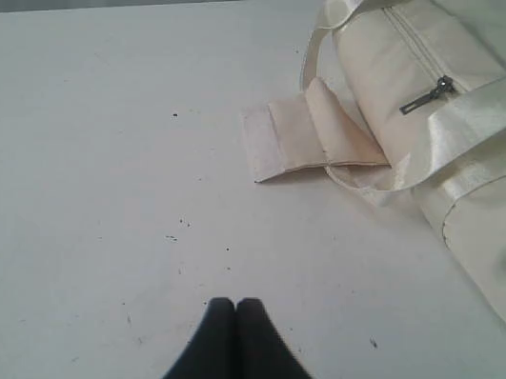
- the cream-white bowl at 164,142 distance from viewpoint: not in the image
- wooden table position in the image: not in frame
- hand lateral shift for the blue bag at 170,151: no blue bag visible
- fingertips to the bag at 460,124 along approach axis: 162 mm
